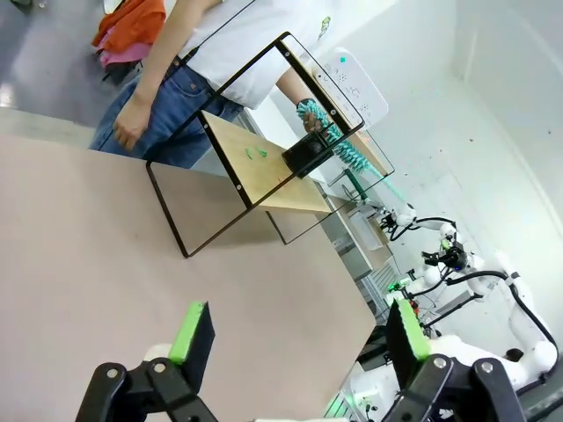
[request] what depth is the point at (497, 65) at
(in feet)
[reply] ~6.9 feet.
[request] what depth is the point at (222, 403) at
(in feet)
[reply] ~1.3 feet.
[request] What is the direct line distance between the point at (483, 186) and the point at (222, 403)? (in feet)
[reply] ~10.8 feet.
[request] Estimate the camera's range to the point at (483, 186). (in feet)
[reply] ~9.3 feet.
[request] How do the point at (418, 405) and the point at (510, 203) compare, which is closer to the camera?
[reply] The point at (418, 405).
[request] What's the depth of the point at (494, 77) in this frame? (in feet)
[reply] ~7.4 feet.
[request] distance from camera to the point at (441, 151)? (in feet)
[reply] ~10.1 feet.
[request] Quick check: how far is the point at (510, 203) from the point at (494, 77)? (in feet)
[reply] ~4.1 feet.
